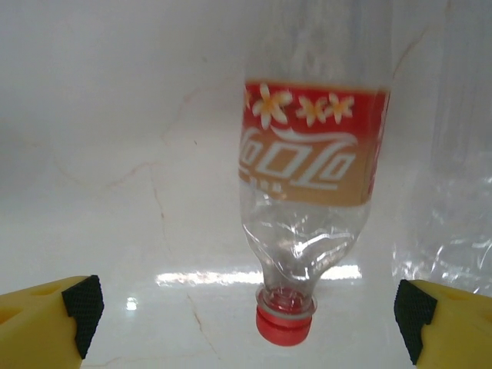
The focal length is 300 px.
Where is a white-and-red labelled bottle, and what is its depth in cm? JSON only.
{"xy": [317, 88], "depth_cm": 10.5}
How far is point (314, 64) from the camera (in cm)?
11.5
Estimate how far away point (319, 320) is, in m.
0.18
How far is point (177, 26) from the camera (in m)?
0.17
